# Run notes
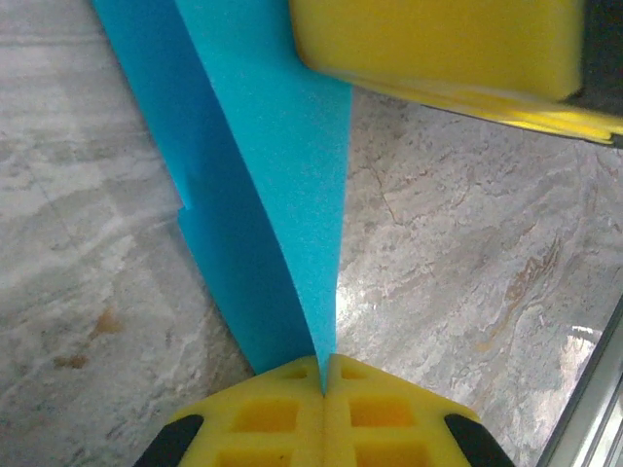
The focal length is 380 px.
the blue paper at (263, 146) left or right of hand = Left.
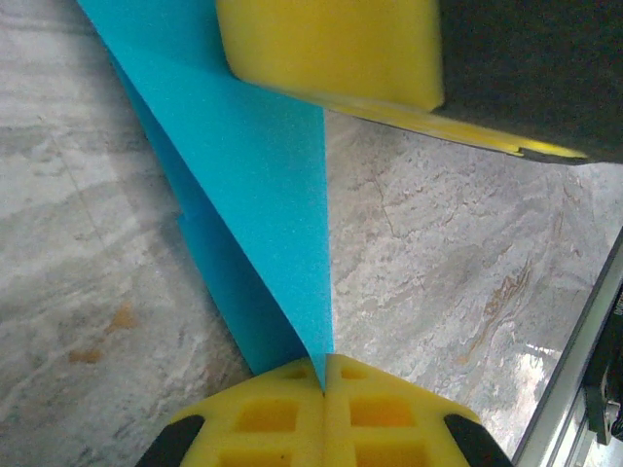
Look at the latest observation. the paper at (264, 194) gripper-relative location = Left: 12 mm, up: 45 mm and forward: 6 mm.
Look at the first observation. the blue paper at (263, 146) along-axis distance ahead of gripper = 8 mm.
